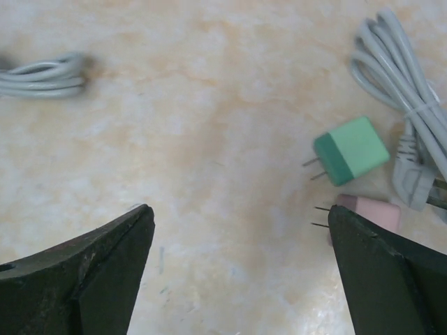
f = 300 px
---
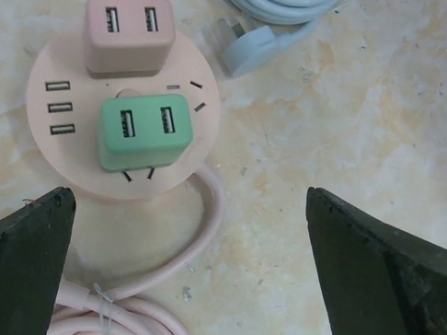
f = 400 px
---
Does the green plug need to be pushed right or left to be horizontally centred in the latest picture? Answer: Right
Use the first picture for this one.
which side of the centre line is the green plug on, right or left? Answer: Right
